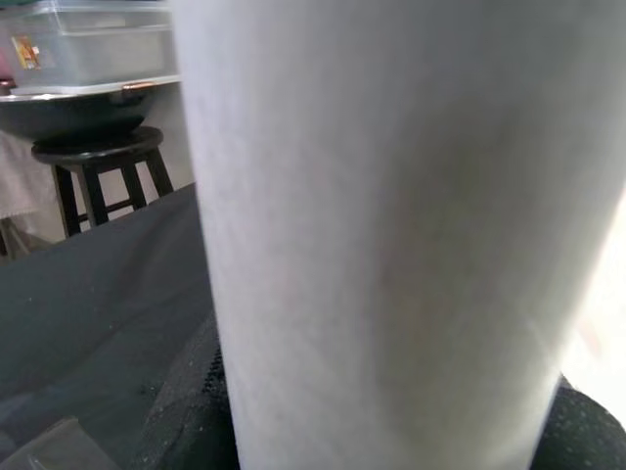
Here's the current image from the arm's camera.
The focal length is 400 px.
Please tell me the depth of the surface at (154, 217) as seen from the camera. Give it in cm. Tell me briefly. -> Looking through the camera, the surface at (154, 217) is about 42.0 cm away.
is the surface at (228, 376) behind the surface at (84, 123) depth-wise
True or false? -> False.
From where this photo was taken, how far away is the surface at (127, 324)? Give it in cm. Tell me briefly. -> From the viewpoint of this photo, the surface at (127, 324) is 27.1 cm away.
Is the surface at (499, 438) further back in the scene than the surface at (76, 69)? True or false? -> False.
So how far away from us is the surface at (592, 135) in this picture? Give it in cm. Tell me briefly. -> In camera coordinates, the surface at (592, 135) has a depth of 4.8 cm.
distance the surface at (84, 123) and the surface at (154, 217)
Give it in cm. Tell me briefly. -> The straight-line distance between the surface at (84, 123) and the surface at (154, 217) is 57.1 cm.
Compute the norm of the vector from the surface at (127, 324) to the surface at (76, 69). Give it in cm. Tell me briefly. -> As the crow flies, the surface at (127, 324) to the surface at (76, 69) is 68.1 cm.
